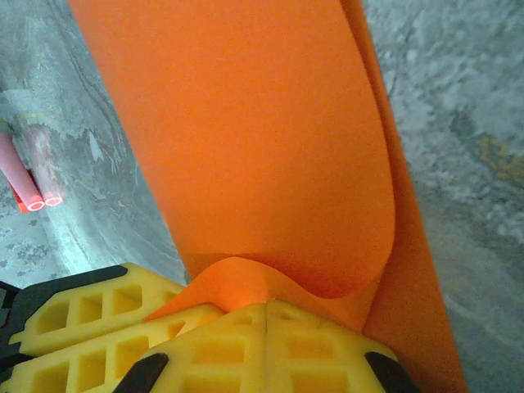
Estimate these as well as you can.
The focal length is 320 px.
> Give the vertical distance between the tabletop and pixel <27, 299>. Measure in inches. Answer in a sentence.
It's 2.1 inches up.
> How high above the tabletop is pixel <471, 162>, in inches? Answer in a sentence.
It's 0.0 inches up.
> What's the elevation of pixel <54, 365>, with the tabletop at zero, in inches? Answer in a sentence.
It's 2.1 inches up.
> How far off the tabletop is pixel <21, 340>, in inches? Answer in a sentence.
Its height is 2.3 inches.
